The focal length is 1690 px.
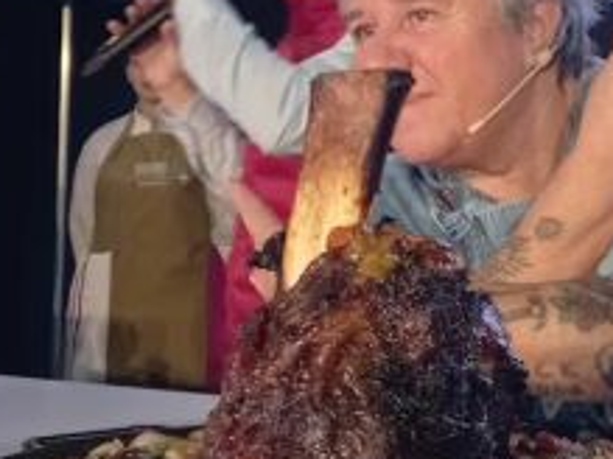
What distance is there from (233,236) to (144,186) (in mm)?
291

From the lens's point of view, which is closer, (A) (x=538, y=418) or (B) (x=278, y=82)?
(A) (x=538, y=418)

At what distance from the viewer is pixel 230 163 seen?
365 centimetres

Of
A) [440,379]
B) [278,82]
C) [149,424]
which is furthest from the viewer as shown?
[278,82]

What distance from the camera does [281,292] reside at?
1.26 m

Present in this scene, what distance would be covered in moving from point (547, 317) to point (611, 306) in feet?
0.22

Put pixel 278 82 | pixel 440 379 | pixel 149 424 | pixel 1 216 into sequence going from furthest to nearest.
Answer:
pixel 1 216 > pixel 278 82 > pixel 149 424 > pixel 440 379

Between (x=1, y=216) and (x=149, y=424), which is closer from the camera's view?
(x=149, y=424)

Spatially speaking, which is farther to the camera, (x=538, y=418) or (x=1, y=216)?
(x=1, y=216)

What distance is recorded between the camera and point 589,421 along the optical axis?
175 centimetres

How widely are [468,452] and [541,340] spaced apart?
474 mm

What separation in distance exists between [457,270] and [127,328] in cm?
273

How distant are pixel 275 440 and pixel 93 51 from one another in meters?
3.12

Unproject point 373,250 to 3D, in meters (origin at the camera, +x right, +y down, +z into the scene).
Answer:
(0.05, 0.01, 1.19)

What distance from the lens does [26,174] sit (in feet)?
13.7

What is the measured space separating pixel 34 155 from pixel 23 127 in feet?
0.24

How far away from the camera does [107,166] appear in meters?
3.97

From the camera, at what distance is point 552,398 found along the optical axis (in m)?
1.67

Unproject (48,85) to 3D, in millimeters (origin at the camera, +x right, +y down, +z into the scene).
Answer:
(-613, -348, 4166)

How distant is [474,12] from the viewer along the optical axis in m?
2.29

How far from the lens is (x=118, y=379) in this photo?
12.7 ft

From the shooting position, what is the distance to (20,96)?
4.13 m

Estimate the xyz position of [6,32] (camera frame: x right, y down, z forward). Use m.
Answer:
(-0.69, -0.46, 4.06)
